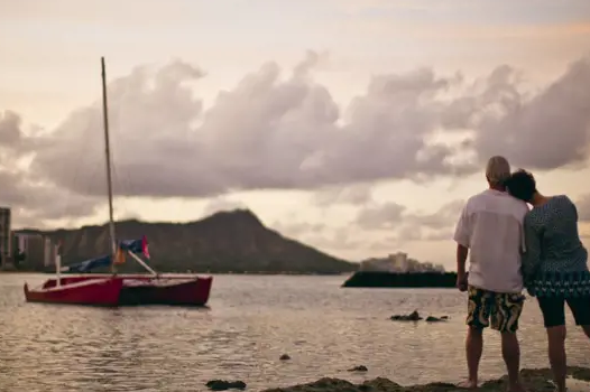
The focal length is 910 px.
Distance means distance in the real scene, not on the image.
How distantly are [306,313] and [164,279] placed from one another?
37.3ft

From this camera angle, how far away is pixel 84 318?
5651 centimetres

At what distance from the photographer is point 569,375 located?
12333 millimetres

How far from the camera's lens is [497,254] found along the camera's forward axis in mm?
10130

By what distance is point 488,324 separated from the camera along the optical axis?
410 inches

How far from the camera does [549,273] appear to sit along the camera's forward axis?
10055mm

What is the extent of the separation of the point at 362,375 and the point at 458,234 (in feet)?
43.6

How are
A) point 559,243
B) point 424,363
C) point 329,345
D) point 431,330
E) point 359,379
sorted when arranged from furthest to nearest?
point 431,330 > point 329,345 > point 424,363 > point 359,379 > point 559,243

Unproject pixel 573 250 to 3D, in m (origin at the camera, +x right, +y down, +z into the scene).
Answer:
(3.07, 0.60, 9.99)

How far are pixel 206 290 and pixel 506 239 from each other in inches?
2415

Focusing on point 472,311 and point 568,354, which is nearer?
point 472,311

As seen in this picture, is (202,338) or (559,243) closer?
(559,243)

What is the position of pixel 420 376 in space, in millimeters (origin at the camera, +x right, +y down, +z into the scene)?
(3152, 4564, 22934)

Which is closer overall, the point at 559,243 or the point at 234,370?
the point at 559,243

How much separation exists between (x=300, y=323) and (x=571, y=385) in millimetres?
43884

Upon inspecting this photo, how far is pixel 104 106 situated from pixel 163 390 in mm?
47760

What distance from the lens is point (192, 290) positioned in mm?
69585

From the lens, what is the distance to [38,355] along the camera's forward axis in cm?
3030

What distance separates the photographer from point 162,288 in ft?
222

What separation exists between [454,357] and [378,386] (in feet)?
55.7

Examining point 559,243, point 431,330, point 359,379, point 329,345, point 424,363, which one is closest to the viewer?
point 559,243

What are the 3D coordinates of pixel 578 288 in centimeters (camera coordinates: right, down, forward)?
(313, 102, 1002)

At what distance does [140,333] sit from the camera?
42901 mm
